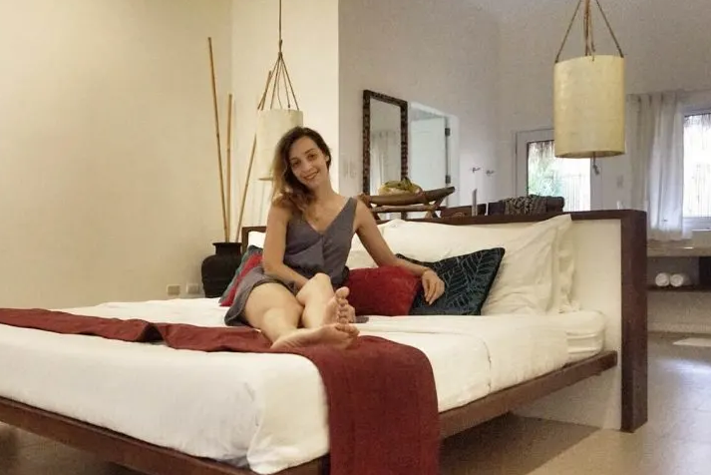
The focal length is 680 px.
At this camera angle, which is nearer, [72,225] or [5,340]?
[5,340]

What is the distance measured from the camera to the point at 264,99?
553cm

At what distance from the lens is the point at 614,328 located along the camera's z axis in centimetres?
286

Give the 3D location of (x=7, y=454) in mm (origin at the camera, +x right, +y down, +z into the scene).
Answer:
(-1192, 743, 2235)

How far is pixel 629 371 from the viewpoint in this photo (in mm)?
2767

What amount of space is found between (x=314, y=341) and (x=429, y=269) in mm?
1243

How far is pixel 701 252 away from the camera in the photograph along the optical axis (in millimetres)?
5697

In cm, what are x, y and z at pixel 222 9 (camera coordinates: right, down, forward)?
(-114, -196, 582)

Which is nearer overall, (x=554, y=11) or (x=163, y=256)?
(x=163, y=256)

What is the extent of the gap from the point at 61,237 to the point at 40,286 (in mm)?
366

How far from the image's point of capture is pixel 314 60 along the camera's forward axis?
17.6ft

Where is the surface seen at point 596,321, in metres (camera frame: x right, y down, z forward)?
(0.96, 0.34, 2.76)

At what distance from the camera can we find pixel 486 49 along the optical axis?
7421 millimetres

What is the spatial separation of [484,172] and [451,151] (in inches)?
26.9

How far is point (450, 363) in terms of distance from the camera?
5.92 ft

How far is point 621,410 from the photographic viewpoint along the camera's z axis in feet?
9.10

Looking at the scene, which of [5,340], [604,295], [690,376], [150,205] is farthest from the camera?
[150,205]

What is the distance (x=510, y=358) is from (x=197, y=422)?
1.11 meters

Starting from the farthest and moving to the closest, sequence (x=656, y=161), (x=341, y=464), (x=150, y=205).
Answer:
(x=656, y=161), (x=150, y=205), (x=341, y=464)

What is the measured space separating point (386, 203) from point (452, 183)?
3.06 meters

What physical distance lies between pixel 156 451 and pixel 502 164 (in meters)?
6.73

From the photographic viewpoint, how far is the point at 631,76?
6784 mm

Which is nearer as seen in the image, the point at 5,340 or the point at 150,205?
the point at 5,340
